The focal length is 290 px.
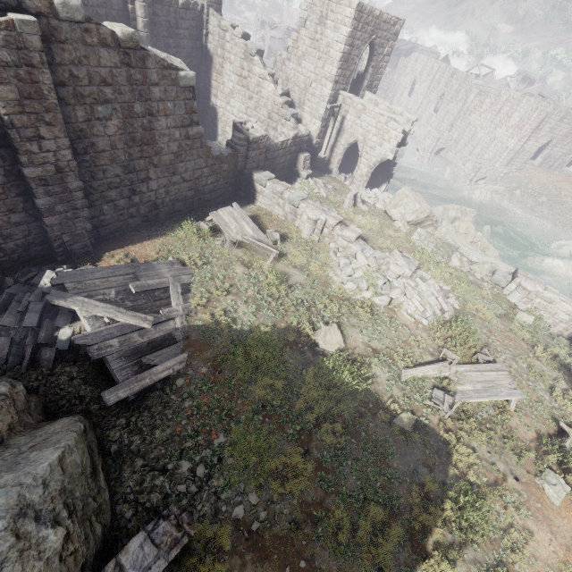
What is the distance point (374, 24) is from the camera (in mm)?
18875

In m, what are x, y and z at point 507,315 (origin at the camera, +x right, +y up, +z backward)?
(10.23, -1.38, -13.23)

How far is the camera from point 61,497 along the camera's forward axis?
16.0ft

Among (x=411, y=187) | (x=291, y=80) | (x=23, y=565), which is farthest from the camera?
(x=411, y=187)

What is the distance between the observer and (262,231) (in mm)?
14391

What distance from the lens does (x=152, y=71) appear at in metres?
9.39

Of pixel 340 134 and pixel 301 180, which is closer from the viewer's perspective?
pixel 301 180

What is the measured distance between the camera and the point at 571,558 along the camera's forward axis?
666 cm

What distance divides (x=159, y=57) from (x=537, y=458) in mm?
16951

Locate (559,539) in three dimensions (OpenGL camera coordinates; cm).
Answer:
(662, -613, -691)

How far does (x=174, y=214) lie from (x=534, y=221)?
36.9m

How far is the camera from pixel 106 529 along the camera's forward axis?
542 cm

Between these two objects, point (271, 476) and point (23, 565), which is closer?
point (23, 565)

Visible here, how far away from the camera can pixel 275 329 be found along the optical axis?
32.8ft

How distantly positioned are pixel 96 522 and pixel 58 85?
10.5m

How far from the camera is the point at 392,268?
40.7ft

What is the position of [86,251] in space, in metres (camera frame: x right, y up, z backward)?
(-7.50, 1.29, -10.74)

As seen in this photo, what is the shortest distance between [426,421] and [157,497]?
23.9 feet

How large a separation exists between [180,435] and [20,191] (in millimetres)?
8525

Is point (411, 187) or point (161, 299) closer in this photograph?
point (161, 299)

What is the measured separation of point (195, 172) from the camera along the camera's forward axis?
43.4ft

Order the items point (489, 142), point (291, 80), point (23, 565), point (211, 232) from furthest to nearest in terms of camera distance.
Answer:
point (489, 142)
point (291, 80)
point (211, 232)
point (23, 565)

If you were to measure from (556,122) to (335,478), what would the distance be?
46.7 metres
